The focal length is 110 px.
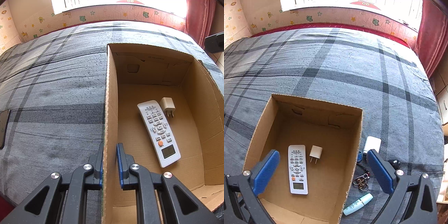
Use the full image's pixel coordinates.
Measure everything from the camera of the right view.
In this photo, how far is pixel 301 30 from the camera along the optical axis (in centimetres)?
61.7

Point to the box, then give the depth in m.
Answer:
[358,138], 0.200 m

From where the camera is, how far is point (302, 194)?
197 mm

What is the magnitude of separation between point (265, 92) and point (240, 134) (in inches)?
7.89

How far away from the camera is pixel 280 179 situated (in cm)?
21.9

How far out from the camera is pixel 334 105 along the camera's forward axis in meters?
0.217

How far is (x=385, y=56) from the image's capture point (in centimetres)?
49.7

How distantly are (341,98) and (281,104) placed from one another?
7.54 inches

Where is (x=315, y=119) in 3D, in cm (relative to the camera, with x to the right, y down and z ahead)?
(-5.5, 2.1, 28.3)

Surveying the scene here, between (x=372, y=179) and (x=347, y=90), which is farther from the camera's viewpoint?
(x=347, y=90)

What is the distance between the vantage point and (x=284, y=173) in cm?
22.9

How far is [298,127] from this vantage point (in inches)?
11.70

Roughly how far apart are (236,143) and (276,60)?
0.452 m

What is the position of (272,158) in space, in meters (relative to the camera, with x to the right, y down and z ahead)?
(-0.063, 0.045, 0.084)

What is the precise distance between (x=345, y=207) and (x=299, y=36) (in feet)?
2.977

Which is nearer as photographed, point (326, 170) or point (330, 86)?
point (326, 170)

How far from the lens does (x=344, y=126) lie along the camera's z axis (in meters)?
0.288

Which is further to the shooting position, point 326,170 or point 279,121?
point 279,121
